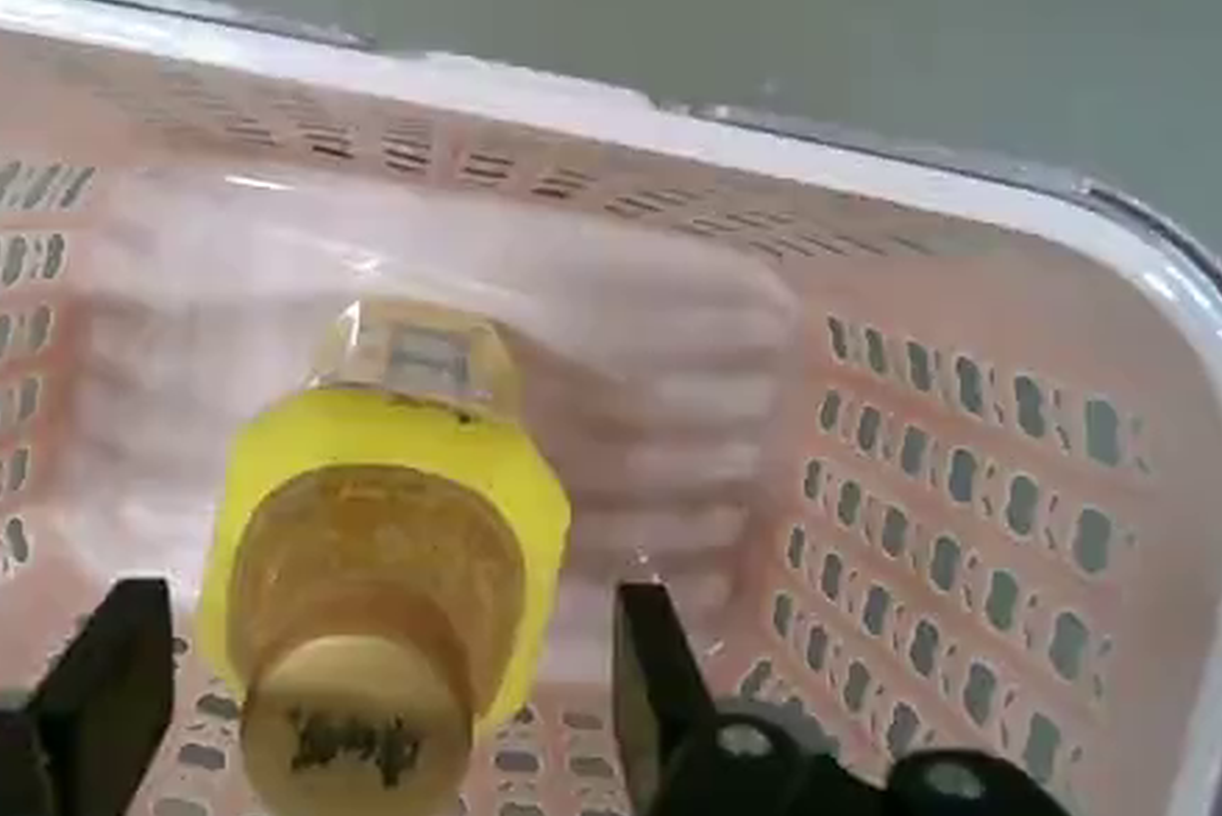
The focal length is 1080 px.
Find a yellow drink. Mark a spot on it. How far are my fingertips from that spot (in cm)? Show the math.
Where the fingertips would meet: pixel (395, 622), depth ≈ 15.6 cm
Yellow drink: pixel (379, 577), depth ≈ 14.9 cm
Ahead = object depth - fingertip depth = 14.9 - 15.6 = -0.7 cm
Right of the fingertips ≈ -0.2 cm
Down from the fingertips ≈ -0.8 cm
Straight-line distance = √(ahead² + right² + down²) = √((-0.7)² + (-0.2)² + (-0.8)²) = 1.1 cm
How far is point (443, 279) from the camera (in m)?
0.346
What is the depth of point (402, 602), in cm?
14.5
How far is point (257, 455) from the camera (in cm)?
18.2
